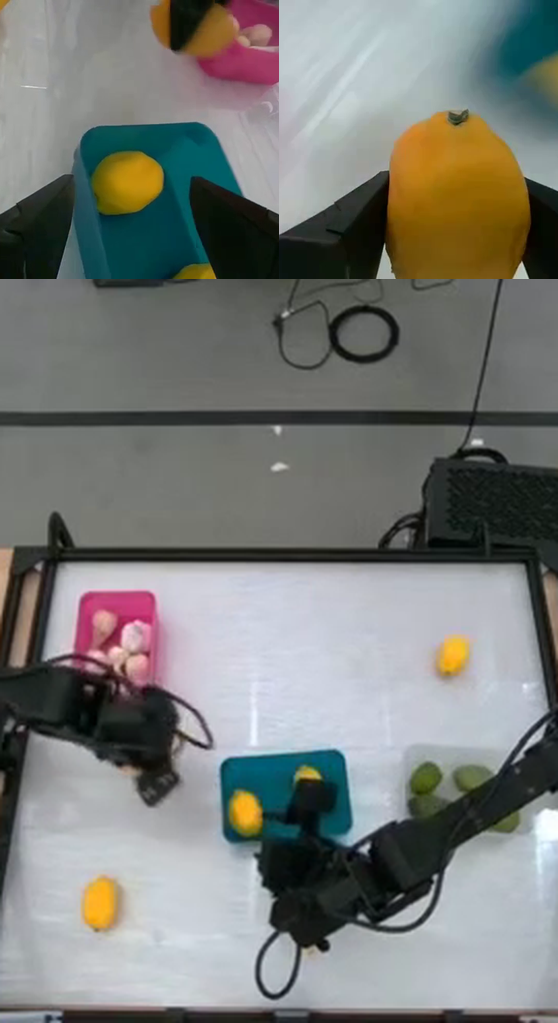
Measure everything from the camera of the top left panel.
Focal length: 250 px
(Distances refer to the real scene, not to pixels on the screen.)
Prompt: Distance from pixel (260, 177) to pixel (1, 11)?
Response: 371 mm

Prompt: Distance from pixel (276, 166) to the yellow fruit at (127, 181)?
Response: 270 mm

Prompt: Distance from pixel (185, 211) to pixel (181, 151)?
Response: 60 mm

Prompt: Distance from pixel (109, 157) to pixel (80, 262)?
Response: 84 mm

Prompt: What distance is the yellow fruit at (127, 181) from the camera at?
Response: 182 mm

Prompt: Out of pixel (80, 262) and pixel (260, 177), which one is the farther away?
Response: Pixel (260, 177)

